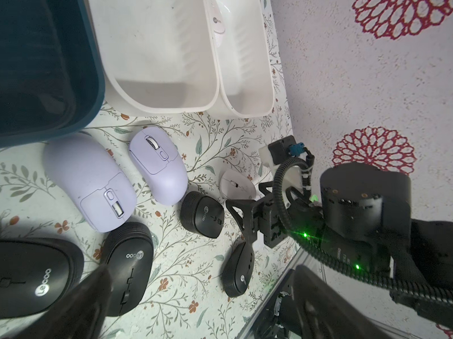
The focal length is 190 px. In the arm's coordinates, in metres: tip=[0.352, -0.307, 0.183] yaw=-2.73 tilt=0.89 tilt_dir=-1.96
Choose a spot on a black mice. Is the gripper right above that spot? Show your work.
Black mice: at (127, 250)
Spot straight below the gripper: (110, 227)
Offset right in the image ≈ 0.017 m
Offset up in the image ≈ -0.026 m
Image right, in the arm's axes = (cos(yaw), sin(yaw)) = (cos(-2.73), sin(-2.73)) = (-0.916, -0.400)
Image up, in the arm's axes = (-sin(yaw), cos(yaw)) = (0.400, -0.916)
Move = offset right · image right + offset up · image up = 0.017 · (-0.916, -0.400) + (-0.026) · (0.400, -0.916) = (-0.026, 0.017) m
Goal = tip + move = (0.352, -0.307) + (-0.026, 0.017) = (0.326, -0.290) m
Length of the move = √((-0.026)² + 0.017²) = 0.031 m
Lined up (within 0.02 m)? 0.031 ≥ 0.02, so no
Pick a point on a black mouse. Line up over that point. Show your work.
Black mouse: at (236, 273)
Spot straight below the gripper: (110, 227)
Offset right in the image ≈ 0.210 m
Offset up in the image ≈ -0.101 m
Image right, in the arm's axes = (cos(yaw), sin(yaw)) = (cos(-2.73), sin(-2.73)) = (-0.916, -0.400)
Image up, in the arm's axes = (-sin(yaw), cos(yaw)) = (0.400, -0.916)
Move = offset right · image right + offset up · image up = 0.210 · (-0.916, -0.400) + (-0.101) · (0.400, -0.916) = (-0.233, 0.009) m
Goal = tip + move = (0.352, -0.307) + (-0.233, 0.009) = (0.119, -0.298) m
Length of the move = √((-0.233)² + 0.009²) = 0.233 m
Lined up before the move (within 0.02 m)? 0.233 ≥ 0.02, so no
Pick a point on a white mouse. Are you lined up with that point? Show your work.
White mouse: at (80, 166)
Spot straight below the gripper: (110, 227)
Offset right in the image ≈ -0.033 m
Offset up in the image ≈ 0.061 m
Image right, in the arm's axes = (cos(yaw), sin(yaw)) = (cos(-2.73), sin(-2.73)) = (-0.916, -0.400)
Image up, in the arm's axes = (-sin(yaw), cos(yaw)) = (0.400, -0.916)
Move = offset right · image right + offset up · image up = -0.033 · (-0.916, -0.400) + 0.061 · (0.400, -0.916) = (0.055, -0.043) m
Goal = tip + move = (0.352, -0.307) + (0.055, -0.043) = (0.407, -0.350) m
Length of the move = √(0.055² + (-0.043)²) = 0.070 m
Lined up (within 0.02 m)? 0.070 ≥ 0.02, so no
